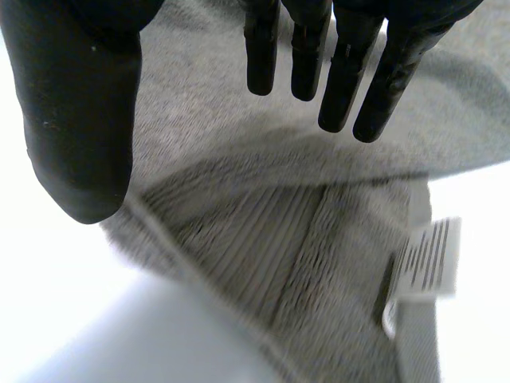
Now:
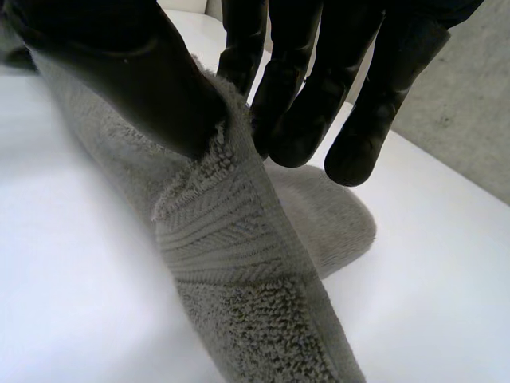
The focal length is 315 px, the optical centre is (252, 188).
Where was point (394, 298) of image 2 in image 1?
out of view
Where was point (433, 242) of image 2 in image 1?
out of view
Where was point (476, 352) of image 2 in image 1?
out of view
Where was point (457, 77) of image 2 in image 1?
out of view
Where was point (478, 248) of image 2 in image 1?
out of view
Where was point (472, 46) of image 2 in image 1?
out of view
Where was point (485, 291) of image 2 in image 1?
out of view
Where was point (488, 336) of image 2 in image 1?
out of view
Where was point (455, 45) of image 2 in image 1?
out of view
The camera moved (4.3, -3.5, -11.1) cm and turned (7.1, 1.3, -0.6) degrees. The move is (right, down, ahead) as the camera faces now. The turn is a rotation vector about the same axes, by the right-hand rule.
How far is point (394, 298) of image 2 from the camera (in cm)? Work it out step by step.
In image 1: out of view, so can't triangulate
Depth ≈ 32.3 cm
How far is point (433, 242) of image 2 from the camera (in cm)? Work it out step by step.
In image 1: out of view, so can't triangulate
Depth ≈ 42.4 cm
